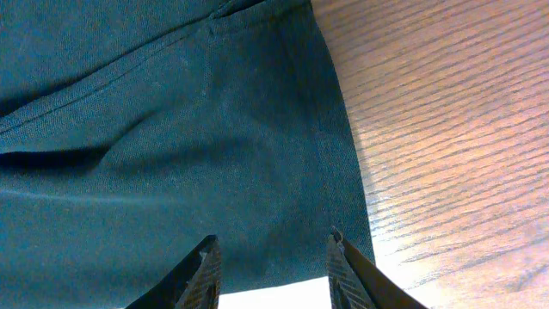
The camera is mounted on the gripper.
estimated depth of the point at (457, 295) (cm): 16.8
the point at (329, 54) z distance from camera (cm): 13.8
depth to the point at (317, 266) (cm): 16.8
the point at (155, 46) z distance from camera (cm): 14.3
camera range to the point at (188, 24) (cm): 13.9
